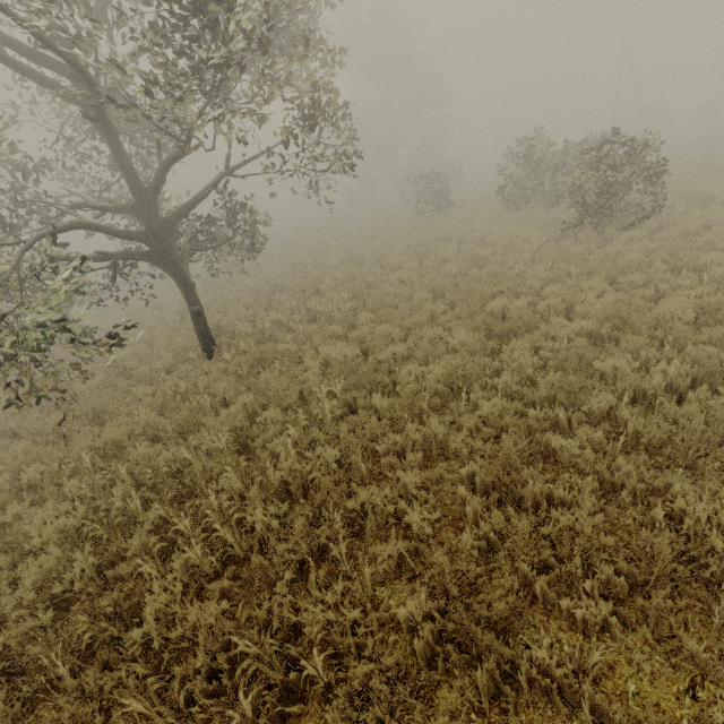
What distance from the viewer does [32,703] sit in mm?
3602

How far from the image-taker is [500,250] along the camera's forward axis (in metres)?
12.6

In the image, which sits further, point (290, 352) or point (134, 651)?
point (290, 352)

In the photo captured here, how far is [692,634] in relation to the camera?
2.88 meters

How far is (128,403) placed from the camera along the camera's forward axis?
9.15 m

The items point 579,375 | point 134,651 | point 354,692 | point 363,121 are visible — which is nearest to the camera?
point 354,692

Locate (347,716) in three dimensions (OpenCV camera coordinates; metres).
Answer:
(-0.10, 2.62, 2.67)

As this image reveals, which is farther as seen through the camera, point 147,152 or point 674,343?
point 147,152

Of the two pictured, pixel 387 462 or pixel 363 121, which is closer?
pixel 387 462

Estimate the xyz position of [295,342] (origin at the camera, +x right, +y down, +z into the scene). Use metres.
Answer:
(-1.78, -0.53, 9.73)

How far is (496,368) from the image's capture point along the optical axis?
6.44 m

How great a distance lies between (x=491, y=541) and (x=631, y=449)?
7.53 ft

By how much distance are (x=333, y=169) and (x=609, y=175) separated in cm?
920

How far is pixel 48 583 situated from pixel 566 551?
593 centimetres

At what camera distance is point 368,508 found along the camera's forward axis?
14.1ft

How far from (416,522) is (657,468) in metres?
2.89

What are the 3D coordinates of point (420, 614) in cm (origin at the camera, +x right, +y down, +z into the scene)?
(53, 229, 328)

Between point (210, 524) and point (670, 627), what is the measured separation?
4918mm

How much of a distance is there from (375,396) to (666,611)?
422 centimetres

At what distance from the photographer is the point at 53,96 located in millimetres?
10109

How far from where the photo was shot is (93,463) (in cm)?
703

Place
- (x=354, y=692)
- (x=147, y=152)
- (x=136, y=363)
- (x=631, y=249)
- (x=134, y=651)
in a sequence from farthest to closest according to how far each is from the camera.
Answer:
1. (x=147, y=152)
2. (x=136, y=363)
3. (x=631, y=249)
4. (x=134, y=651)
5. (x=354, y=692)

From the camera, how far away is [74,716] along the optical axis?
3.10 m
